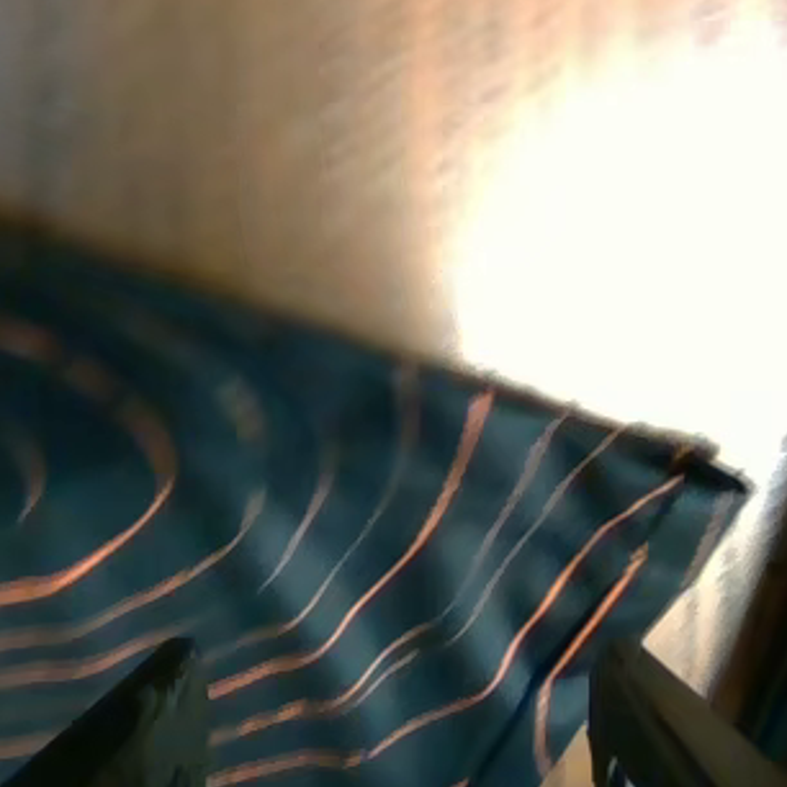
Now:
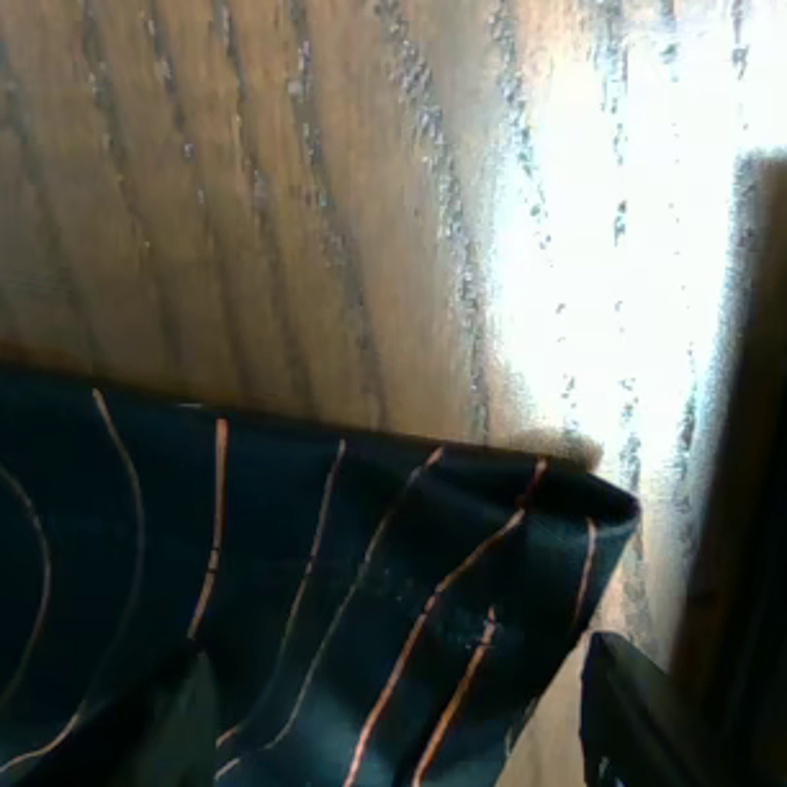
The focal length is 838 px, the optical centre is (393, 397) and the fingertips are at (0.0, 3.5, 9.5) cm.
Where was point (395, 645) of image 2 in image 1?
[556, 572]
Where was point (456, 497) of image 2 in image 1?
[628, 464]
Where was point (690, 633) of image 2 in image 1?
[763, 594]
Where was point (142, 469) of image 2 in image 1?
[419, 423]
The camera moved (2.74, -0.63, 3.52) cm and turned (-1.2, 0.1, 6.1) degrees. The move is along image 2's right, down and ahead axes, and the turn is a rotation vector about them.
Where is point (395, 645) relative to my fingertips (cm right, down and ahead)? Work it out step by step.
Match in image 1: (556, 572)
Lens distortion: small
With the camera's turn undone = (556, 572) rotated by (1.2, -0.1, -6.1) degrees = (571, 536)
Shift in x = 571 − 395 = 176 px
Pixels from centre = 571 − 393 = 178 px
Depth = (focal length × move right − pixels from centre × move ahead) ÷ shift = (838 × 2.74 − 178 × 3.52) ÷ 176 = (2296.12 − 626.56) ÷ 176 = 1669.56 ÷ 176 = 9.5 cm
Right of the camera = (x − centre x) × depth ÷ focal length = (395 − 393) × 9.5 ÷ 838 = 0.0 cm
Down from the camera = (y − centre y) × depth ÷ focal length = (645 − 397) × 9.5 ÷ 838 = 2.8 cm
From the fingertips = (right, down, depth) − fingertips = (0.0, 2.8, 9.5) − (0.0, 3.5, 9.5) = (0.0, -0.7, 0.0) cm
Would closing now pinch that exact spot? yes
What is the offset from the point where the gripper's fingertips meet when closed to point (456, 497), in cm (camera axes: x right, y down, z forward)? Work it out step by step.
Match in image 1: (628, 464)
Lens distortion: small
With the camera's turn undone = (628, 464) rotated by (1.2, -0.1, -6.1) degrees = (631, 421)
Shift in x = 631 − 456 = 175 px
Pixels from centre = 631 − 393 = 238 px
Depth = (focal length × move right − pixels from centre × move ahead) ÷ shift = (838 × 2.74 − 238 × 3.52) ÷ 175 = (2296.12 − 837.76) ÷ 175 = 1458.36 ÷ 175 = 8.3 cm
Right of the camera = (x − centre x) × depth ÷ focal length = (456 − 393) × 8.3 ÷ 838 = 0.6 cm
Down from the camera = (y − centre y) × depth ÷ focal length = (497 − 397) × 8.3 ÷ 838 = 1.0 cm
From the fingertips = (right, down, depth) − fingertips = (0.6, 1.0, 8.3) − (0.0, 3.5, 9.5) = (0.6, -2.5, -1.2) cm
Would closing now pinch that exact spot? no
